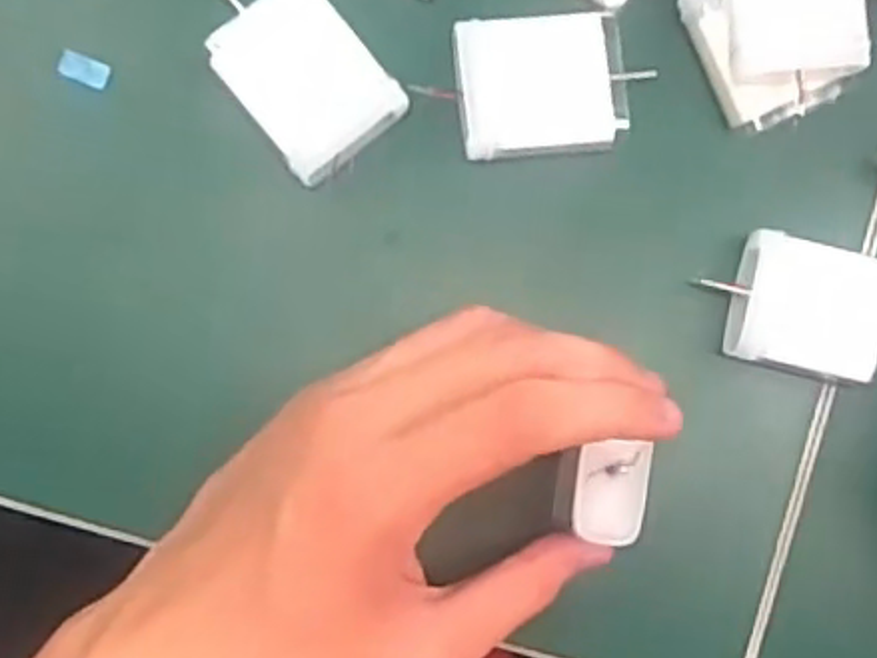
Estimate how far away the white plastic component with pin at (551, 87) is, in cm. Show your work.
Edges: (455, 84), (621, 84)
Physical size ~ 5.2 cm
Apparent size = 621 - 455 = 166 px
Focal length ~ 1130 px
Depth = focal length * physical size / apparent size = 1130 * 5.2 / 166 = 35.4 cm
